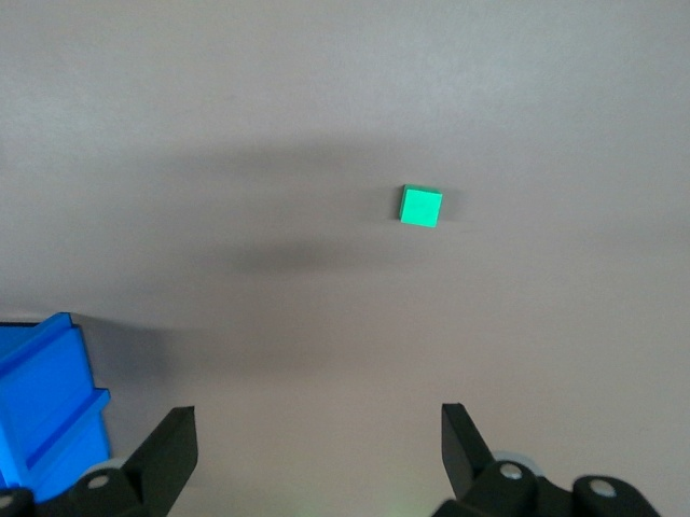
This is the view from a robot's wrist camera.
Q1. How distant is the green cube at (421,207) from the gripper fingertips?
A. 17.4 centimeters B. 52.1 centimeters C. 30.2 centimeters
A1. C. 30.2 centimeters

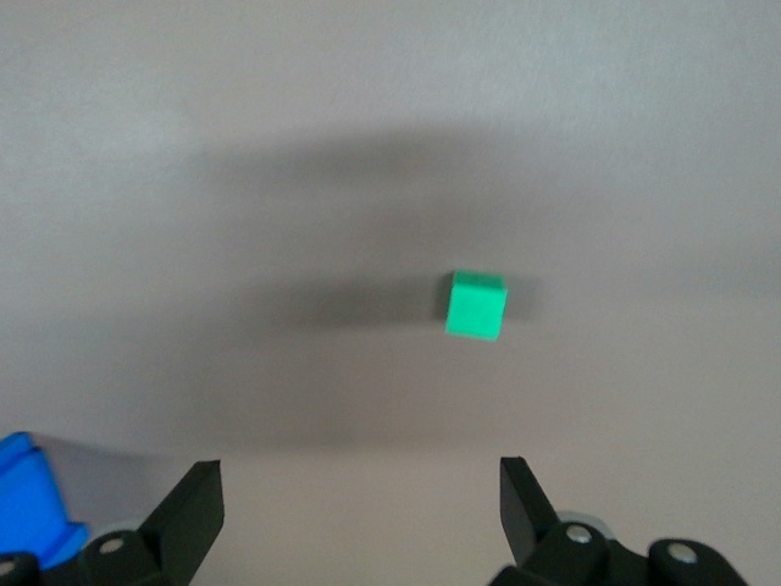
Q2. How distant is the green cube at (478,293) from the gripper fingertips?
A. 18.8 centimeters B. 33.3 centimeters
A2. A. 18.8 centimeters

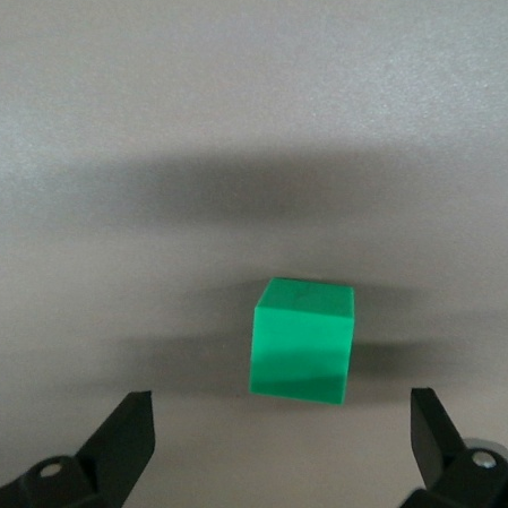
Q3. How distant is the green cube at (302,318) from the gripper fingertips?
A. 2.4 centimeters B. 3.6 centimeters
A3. B. 3.6 centimeters

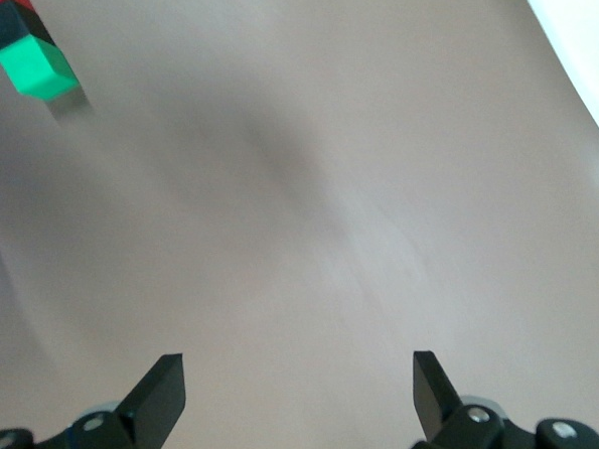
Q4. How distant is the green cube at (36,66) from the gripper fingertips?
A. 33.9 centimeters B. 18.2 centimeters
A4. A. 33.9 centimeters

